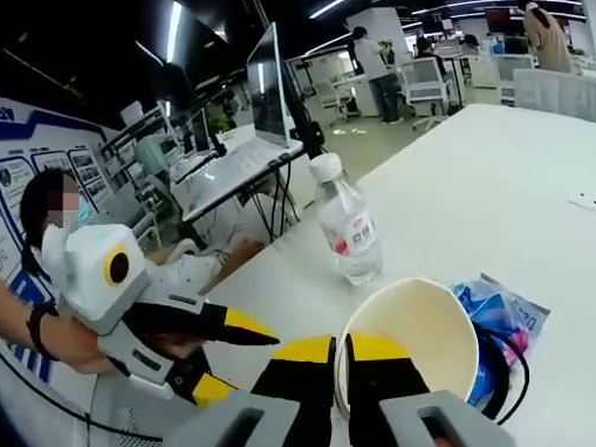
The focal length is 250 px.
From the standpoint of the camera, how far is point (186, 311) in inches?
7.14

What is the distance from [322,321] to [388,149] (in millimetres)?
2662

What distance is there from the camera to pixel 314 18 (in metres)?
3.939

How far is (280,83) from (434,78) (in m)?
2.653

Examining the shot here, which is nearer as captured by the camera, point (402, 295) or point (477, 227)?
point (402, 295)

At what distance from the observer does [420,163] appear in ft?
1.707

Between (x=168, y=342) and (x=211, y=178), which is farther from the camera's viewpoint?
(x=211, y=178)

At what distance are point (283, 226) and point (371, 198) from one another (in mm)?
506

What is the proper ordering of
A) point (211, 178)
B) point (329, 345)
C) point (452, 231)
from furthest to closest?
point (211, 178)
point (452, 231)
point (329, 345)

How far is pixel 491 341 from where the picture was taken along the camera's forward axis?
0.149m

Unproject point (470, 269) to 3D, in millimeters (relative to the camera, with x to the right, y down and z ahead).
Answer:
(216, 60, 255)

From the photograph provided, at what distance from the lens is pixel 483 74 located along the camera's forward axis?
3.380 meters

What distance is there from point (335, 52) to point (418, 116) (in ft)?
8.223

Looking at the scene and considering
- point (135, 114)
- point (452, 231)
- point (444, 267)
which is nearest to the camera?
point (444, 267)

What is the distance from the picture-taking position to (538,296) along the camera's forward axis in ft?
0.563

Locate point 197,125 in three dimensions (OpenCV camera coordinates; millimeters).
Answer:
(-607, -563, 1290)

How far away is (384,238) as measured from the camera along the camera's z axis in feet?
1.231

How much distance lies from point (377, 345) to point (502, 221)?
344 mm

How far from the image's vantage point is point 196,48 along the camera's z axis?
11.286 ft

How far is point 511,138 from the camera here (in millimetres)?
446

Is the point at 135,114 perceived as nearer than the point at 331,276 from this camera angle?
No

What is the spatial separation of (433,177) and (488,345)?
386 millimetres

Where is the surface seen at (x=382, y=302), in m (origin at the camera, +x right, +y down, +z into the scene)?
(0.037, 0.036, 0.104)
